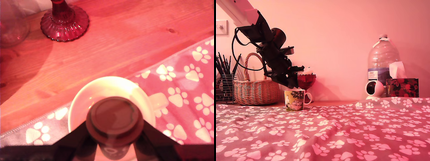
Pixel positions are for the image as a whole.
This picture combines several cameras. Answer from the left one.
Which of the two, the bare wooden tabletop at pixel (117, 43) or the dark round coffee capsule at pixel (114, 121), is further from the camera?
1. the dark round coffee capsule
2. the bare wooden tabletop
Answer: 2. the bare wooden tabletop
